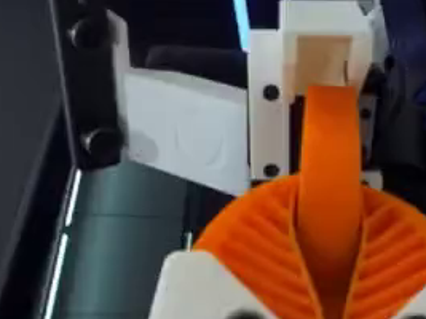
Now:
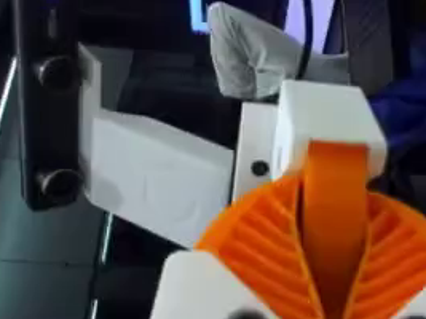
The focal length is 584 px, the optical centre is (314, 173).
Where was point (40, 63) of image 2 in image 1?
[72, 27]
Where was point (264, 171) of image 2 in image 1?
[278, 94]
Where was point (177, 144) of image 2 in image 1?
[200, 89]
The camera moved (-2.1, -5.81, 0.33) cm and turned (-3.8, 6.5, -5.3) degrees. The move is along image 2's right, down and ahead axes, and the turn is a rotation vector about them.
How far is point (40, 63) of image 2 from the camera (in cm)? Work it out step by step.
Same point in image 1: (72, 27)
Lens distortion: small
Corrected for the turn = (72, 27) rotated by (3.8, -6.5, 5.3) degrees = (2, -51)
Shift in y = -51 - 63 = -114 px
Pixels from centre = -51 - 173 = -224 px
Depth = (focal length × move down - pixels from centre × move ahead) / shift = (584 × (-5.81) - (-224) × 0.33) / (-114) = (-3393.04 - (-73.92)) / (-114) = -3319.12 / (-114) = 29.1 cm
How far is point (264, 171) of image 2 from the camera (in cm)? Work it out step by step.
Same point in image 1: (278, 94)
Lens distortion: small
Corrected for the turn = (278, 94) rotated by (3.8, -6.5, 5.3) degrees = (220, 47)
Shift in y = 47 - 171 = -124 px
Pixels from centre = 47 - 173 = -126 px
Depth = (focal length × move down - pixels from centre × move ahead) / shift = (584 × (-5.81) - (-126) × 0.33) / (-124) = (-3393.04 - (-41.58)) / (-124) = -3351.46 / (-124) = 27.0 cm
